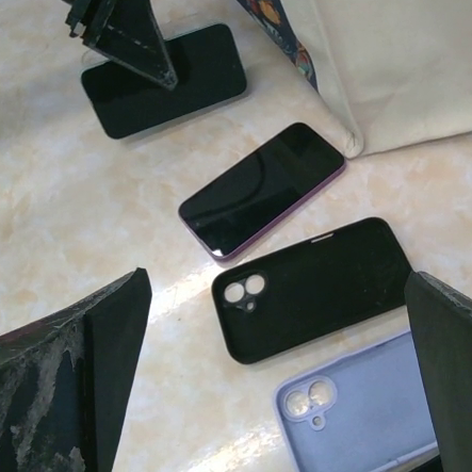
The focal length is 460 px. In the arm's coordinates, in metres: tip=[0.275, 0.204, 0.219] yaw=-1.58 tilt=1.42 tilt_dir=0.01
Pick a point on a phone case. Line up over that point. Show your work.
Phone case: pixel (332, 280)
Where the gripper would land: (316, 399)
Gap right in the image ~ 0.015 m
Gap up in the image ~ 0.087 m
Image right, in the arm's axes = (cos(yaw), sin(yaw)) = (cos(-1.58), sin(-1.58)) = (-0.009, -1.000)
Image up, in the arm's axes = (-sin(yaw), cos(yaw)) = (1.000, -0.009)
Move = gap right * image right + gap up * image up = 0.015 * (-0.009, -1.000) + 0.087 * (1.000, -0.009) = (0.087, -0.016) m
Goal = tip + move = (0.275, 0.204) + (0.087, -0.016) = (0.362, 0.188) m
Length of the move = sqrt(0.087**2 + (-0.016)**2) = 0.088 m
Lined up before the move (within 0.02 m)? 0.088 >= 0.02, so no
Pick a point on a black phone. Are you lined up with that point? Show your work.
Black phone: pixel (229, 213)
Where the gripper would land: (316, 399)
Gap right in the image ~ -0.070 m
Gap up in the image ~ 0.152 m
Image right, in the arm's axes = (cos(yaw), sin(yaw)) = (cos(-1.58), sin(-1.58)) = (-0.009, -1.000)
Image up, in the arm's axes = (-sin(yaw), cos(yaw)) = (1.000, -0.009)
Move = gap right * image right + gap up * image up = -0.070 * (-0.009, -1.000) + 0.152 * (1.000, -0.009) = (0.153, 0.069) m
Goal = tip + move = (0.275, 0.204) + (0.153, 0.069) = (0.428, 0.273) m
Length of the move = sqrt(0.153**2 + 0.069**2) = 0.168 m
Lined up (within 0.02 m)? 0.168 >= 0.02, so no
